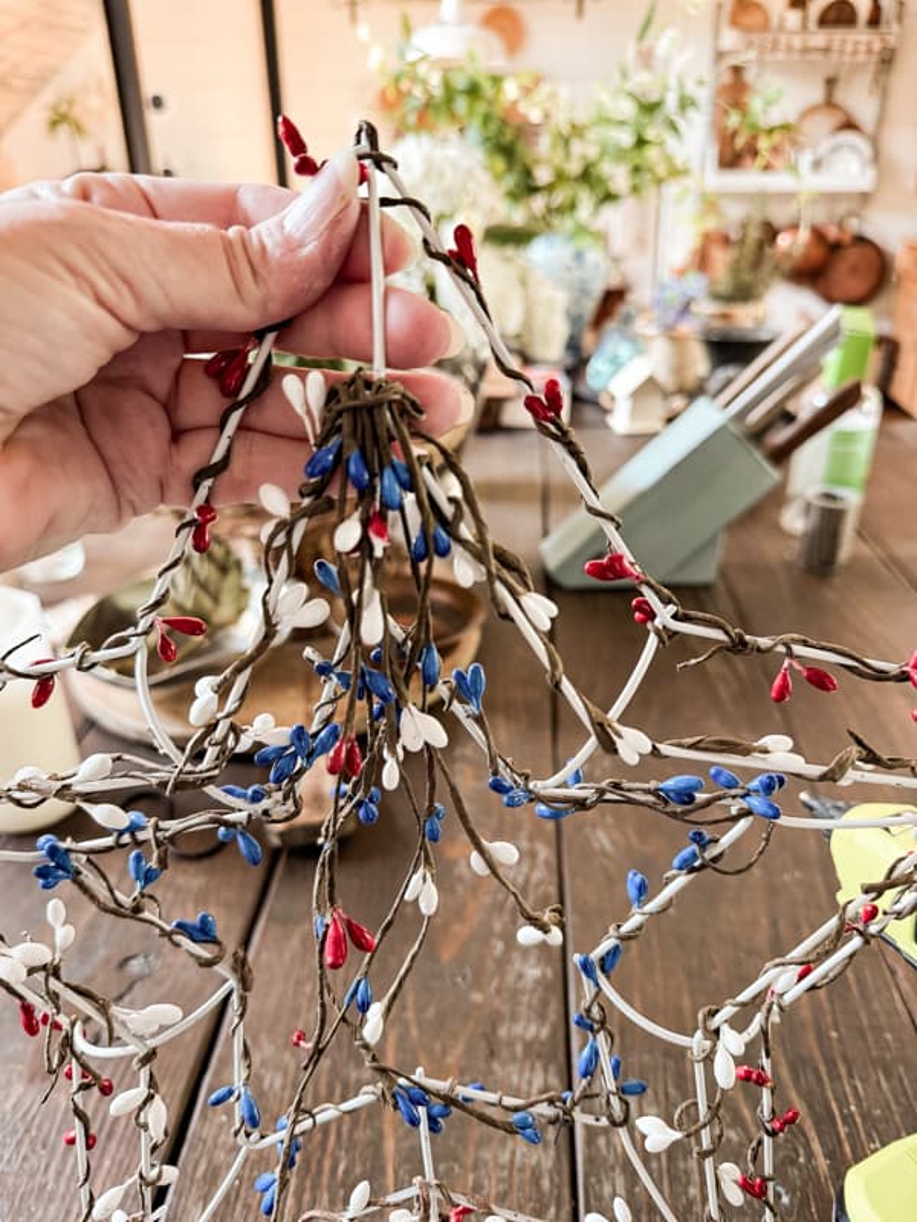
Report the depth value at the surface at 52,857. Report lengths in metres.
=> 0.701
Report the depth value at the surface at 343,345. Report lengths in metres.
=> 0.772
Report the depth value at the surface at 401,843. Report lengths in metres.
=> 0.990
Report the depth value at the blue vase at pixel 572,280. Report lengths in metres.
=> 1.999
Report the depth value at the green knife block. Report lengths in metres.
=> 1.295
Report the depth value at the bottle. Report lengths in metres.
=> 1.442
I want to know how far the surface at 865,1007 is from the camera. Report lengths in metres.
=> 0.885
Straight-line distance, the bottle at pixel 841,437 to the blue vase at pixel 572,280, in metres?
=> 0.645
